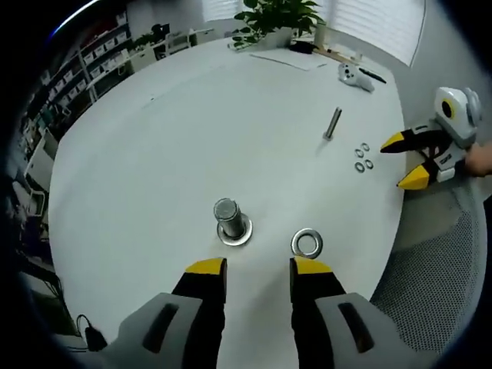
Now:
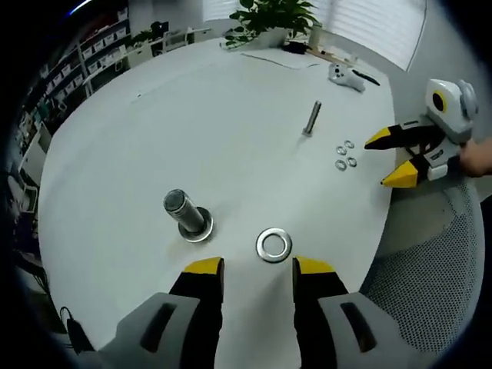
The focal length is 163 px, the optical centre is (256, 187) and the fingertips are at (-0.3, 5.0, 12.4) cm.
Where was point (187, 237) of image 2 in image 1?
[226, 240]
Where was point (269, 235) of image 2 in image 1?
[303, 235]
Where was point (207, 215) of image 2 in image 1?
[247, 220]
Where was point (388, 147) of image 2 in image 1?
[401, 150]
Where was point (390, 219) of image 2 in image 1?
[403, 217]
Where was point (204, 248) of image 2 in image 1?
[241, 251]
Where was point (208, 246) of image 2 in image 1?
[245, 249]
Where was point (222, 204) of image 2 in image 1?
[254, 206]
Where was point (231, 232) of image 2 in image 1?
[267, 235]
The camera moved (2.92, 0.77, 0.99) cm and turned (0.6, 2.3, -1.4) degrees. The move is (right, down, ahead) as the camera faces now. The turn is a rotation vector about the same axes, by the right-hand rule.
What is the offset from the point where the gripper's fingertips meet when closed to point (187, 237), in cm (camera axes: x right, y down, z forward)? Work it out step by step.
Same point in image 1: (226, 240)
Lens distortion: too large to triangulate
Depth: about 13.9 cm
Right of the camera: about -6.5 cm
Down from the camera: about 4.7 cm
Offset = (right, down, depth) - fingertips = (-6.5, 4.7, 13.9) - (-0.3, 5.0, 12.4) = (-6.2, -0.3, 1.5) cm
If I closed now, would that point be between the fingertips? no
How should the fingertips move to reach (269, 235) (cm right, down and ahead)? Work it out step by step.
Same point in image 1: (303, 235)
Lens distortion: small
With the camera's turn undone = (303, 235) rotated by (-0.6, -2.3, 1.4) degrees = (295, 237)
Shift in x = 295 - 269 = 26 px
Pixels from centre = 295 - 256 = 39 px
Depth = (focal length * move right - pixels from centre * move ahead) / shift = (163 * 2.92 - 39 * 0.99) / 26 = (475.96 - 38.61) / 26 = 437.35 / 26 = 16.8 cm
Right of the camera: about 1.5 cm
Down from the camera: about 5.1 cm
Offset = (right, down, depth) - fingertips = (1.5, 5.1, 16.8) - (-0.3, 5.0, 12.4) = (1.8, 0.1, 4.4) cm
If I closed now, would that point be between the fingertips? no
